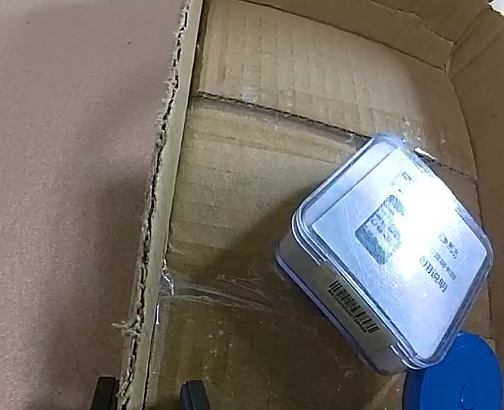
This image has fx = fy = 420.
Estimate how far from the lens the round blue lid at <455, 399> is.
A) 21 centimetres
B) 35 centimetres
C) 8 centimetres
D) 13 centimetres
D
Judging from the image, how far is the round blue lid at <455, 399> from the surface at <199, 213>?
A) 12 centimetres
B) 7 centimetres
A
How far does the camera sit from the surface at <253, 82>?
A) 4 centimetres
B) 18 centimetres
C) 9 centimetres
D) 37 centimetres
B
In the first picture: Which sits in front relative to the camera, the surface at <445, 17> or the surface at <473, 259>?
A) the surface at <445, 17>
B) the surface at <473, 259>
B
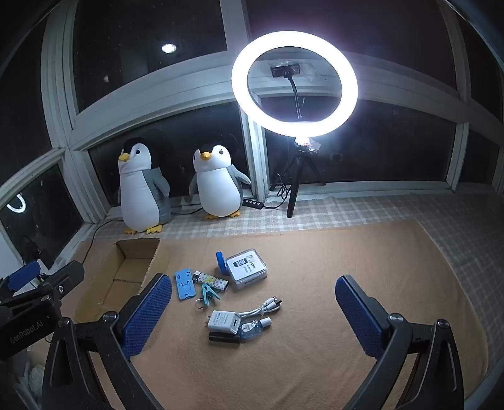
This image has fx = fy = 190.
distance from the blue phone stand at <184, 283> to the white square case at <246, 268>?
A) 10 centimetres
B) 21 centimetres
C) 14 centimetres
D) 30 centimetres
C
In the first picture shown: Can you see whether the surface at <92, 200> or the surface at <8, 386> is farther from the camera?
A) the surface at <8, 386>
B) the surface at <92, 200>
B
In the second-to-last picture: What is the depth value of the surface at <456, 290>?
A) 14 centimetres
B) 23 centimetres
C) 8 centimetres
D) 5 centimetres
A
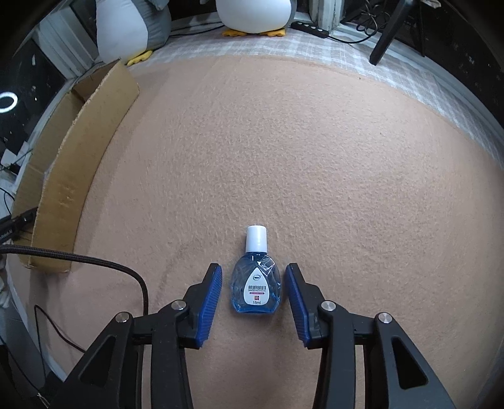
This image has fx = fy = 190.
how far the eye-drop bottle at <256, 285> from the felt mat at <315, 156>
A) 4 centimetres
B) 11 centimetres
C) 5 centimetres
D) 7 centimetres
B
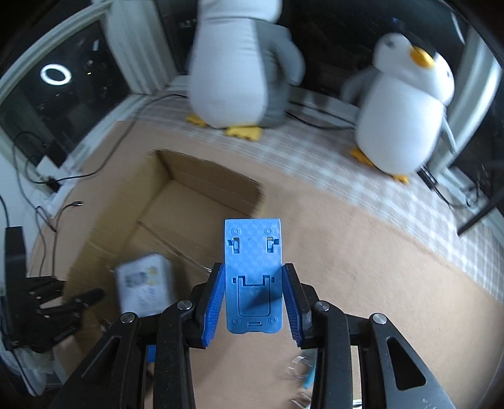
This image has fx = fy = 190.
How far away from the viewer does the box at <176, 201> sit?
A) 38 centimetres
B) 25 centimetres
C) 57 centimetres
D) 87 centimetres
B
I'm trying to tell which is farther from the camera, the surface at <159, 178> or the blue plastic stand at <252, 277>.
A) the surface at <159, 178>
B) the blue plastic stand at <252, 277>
A
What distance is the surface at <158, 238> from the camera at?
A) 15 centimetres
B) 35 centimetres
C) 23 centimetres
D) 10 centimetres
C
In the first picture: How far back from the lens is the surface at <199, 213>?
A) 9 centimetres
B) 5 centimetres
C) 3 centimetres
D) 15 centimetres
D
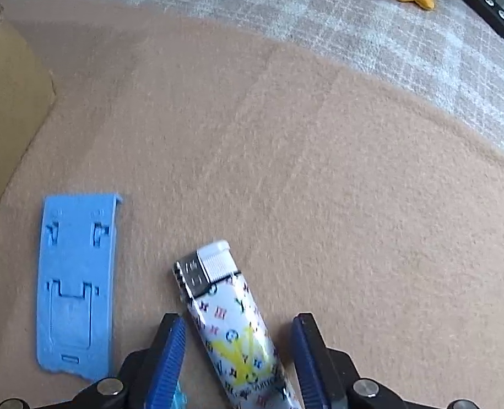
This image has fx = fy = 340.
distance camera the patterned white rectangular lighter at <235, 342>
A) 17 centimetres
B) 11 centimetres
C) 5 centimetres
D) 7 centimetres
B
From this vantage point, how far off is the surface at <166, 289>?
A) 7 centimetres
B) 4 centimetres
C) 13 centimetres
C
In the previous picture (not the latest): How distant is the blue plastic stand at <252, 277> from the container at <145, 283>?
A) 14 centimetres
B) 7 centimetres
A
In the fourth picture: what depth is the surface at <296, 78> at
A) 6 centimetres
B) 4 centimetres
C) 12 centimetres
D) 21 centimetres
D
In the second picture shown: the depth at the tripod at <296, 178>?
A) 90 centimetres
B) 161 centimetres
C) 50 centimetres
C
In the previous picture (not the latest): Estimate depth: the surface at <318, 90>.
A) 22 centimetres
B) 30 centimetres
B
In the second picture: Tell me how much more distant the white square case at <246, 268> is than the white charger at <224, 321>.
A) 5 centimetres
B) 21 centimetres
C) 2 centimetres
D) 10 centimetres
D
